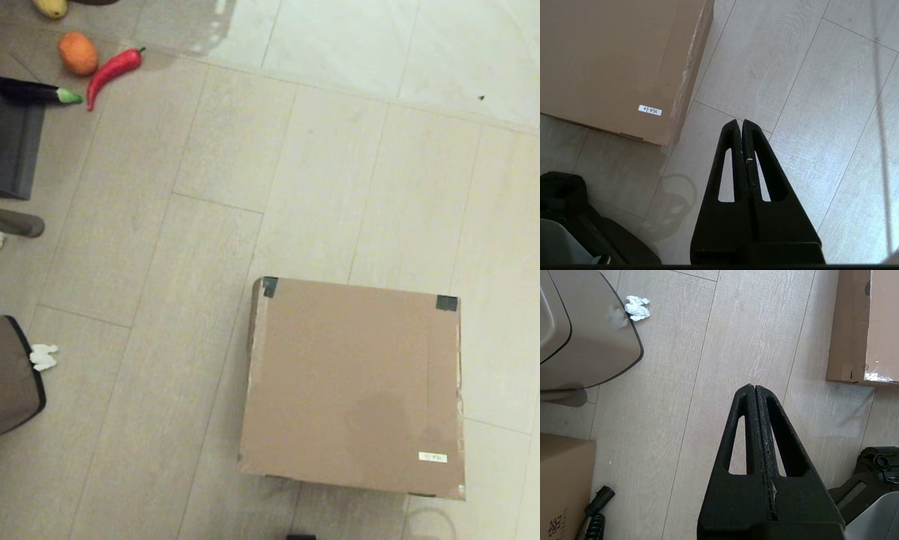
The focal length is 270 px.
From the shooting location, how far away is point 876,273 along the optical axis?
1.507ft

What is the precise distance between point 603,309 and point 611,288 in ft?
0.505

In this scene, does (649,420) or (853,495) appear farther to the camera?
(649,420)

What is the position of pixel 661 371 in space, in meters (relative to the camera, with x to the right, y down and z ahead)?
(-0.138, -0.080, 0.647)

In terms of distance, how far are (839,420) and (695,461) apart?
0.370 meters

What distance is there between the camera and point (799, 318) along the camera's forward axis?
2.057ft

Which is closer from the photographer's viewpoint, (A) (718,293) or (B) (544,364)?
(B) (544,364)

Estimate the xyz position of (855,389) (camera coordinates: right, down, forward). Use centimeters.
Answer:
(33.0, -3.7, 63.8)

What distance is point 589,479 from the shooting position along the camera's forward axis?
674 mm

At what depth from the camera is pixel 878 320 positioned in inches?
18.00

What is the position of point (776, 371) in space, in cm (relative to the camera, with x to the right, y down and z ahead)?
(13.8, -8.0, 64.3)

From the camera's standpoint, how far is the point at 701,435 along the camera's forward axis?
66.5 cm

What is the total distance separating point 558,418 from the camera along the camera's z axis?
666mm

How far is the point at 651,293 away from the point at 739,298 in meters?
0.203

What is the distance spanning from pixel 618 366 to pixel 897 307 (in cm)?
55.0

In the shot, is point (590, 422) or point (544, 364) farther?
point (590, 422)

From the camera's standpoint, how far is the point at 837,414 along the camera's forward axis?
0.646 metres

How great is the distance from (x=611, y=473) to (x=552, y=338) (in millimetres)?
459

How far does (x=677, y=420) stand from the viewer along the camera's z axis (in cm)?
66.2

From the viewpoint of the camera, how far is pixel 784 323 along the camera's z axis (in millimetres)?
629

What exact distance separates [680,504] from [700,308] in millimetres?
482
